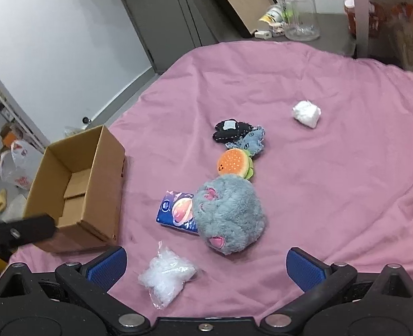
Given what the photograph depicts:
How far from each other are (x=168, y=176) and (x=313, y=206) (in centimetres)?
23.6

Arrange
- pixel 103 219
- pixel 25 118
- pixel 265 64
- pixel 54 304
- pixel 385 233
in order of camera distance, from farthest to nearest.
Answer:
pixel 25 118 > pixel 265 64 > pixel 103 219 > pixel 385 233 > pixel 54 304

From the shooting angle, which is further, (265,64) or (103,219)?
(265,64)

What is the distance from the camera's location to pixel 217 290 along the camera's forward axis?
0.264 meters

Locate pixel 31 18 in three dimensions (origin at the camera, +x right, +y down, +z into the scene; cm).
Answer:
(-92.2, -82.6, 90.0)

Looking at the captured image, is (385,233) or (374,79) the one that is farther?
(374,79)

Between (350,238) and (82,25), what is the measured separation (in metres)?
1.600

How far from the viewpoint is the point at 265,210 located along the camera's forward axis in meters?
0.316

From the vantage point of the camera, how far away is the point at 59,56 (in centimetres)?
113.6

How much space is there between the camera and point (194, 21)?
1.238 meters

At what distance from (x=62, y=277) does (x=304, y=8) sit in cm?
81.4

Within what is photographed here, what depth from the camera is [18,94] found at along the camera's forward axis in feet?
3.328

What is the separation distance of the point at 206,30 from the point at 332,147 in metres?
1.173

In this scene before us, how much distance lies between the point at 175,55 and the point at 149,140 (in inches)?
49.31

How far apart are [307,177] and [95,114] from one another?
1.472 m

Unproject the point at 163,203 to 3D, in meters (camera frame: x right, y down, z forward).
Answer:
(-0.063, 0.050, 0.357)

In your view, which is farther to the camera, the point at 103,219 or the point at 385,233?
the point at 103,219

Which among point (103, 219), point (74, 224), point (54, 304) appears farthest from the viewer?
point (103, 219)

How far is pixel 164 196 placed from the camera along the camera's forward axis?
1.193ft

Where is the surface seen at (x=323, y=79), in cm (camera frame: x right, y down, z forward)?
(24.3, -18.9, 45.8)

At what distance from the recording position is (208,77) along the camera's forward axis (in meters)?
0.566

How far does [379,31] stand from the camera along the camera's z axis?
55.8 cm

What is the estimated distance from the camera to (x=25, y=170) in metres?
1.139
